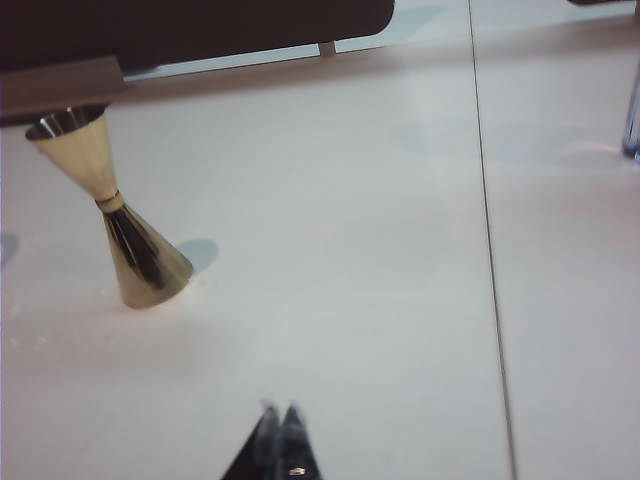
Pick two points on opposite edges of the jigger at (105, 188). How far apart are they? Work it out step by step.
Real size ~ 13.2 cm
Edge pixels: (60, 111), (169, 296)
Size in the image = sqrt((169 - 60)**2 + (296 - 111)**2) = 215 px
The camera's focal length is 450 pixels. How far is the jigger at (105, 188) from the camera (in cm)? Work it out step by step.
Depth = focal length * real size / size in the image = 450 * 13.2 / 215 = 27.6 cm
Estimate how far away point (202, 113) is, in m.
0.591
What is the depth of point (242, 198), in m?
0.402
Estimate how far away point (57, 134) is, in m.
0.257
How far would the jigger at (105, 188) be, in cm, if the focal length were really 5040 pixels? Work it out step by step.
Depth = focal length * real size / size in the image = 5040 * 13.2 / 215 = 309.4 cm
